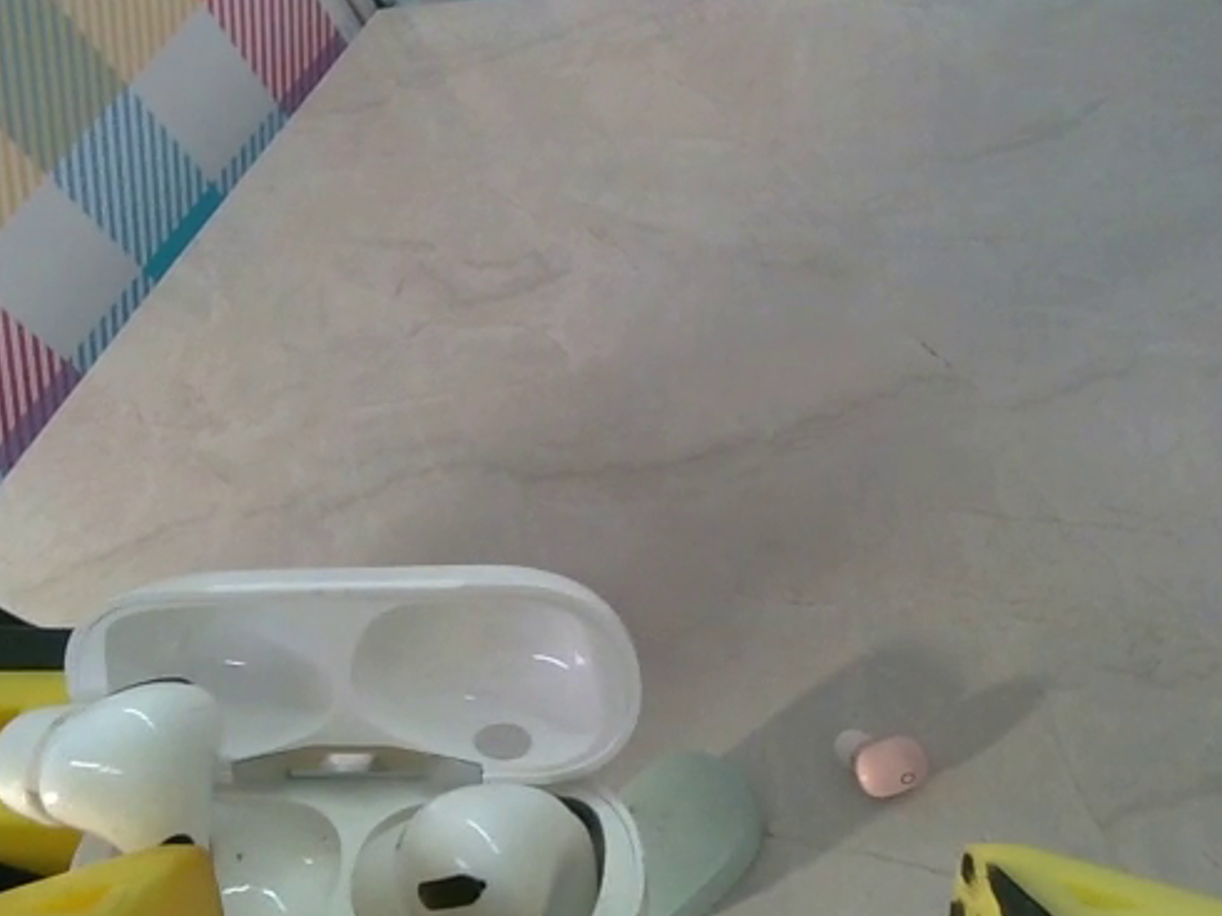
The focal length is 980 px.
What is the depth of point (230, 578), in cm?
9.9
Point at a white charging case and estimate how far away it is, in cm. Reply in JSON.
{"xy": [377, 688], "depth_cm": 9.9}
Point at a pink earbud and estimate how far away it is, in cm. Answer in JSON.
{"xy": [892, 762], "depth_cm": 28.8}
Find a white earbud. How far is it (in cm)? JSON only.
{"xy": [118, 767], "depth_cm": 9.1}
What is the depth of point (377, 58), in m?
0.70
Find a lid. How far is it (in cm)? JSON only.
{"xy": [499, 668], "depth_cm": 9.8}
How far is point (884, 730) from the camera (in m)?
0.31
